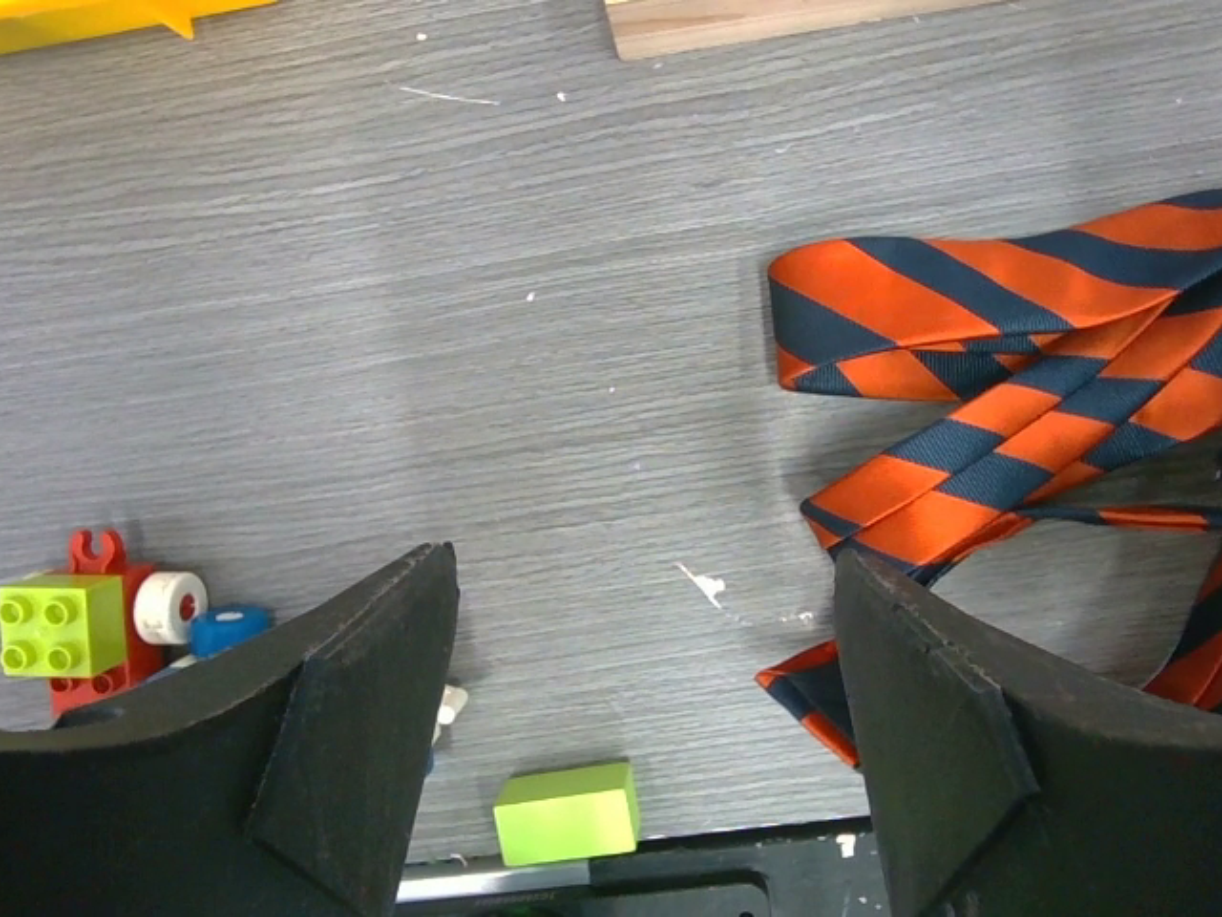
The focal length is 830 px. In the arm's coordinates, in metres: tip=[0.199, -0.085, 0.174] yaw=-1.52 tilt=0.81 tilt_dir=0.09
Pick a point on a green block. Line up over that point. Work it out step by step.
Green block: at (564, 812)
Spot straight below the gripper: (665, 483)
Gap right in the image ~ -0.037 m
Gap up in the image ~ -0.120 m
Image right, in the arm's axes = (cos(yaw), sin(yaw)) = (cos(-1.52), sin(-1.52)) = (0.051, -0.999)
Image up, in the arm's axes = (-sin(yaw), cos(yaw)) = (0.999, 0.051)
Move = gap right * image right + gap up * image up = -0.037 * (0.051, -0.999) + (-0.120) * (0.999, 0.051) = (-0.122, 0.031) m
Goal = tip + move = (0.199, -0.085) + (-0.122, 0.031) = (0.077, -0.054) m
Length of the move = sqrt((-0.122)**2 + 0.031**2) = 0.126 m
Lined up already (within 0.02 m)? 0.126 >= 0.02, so no
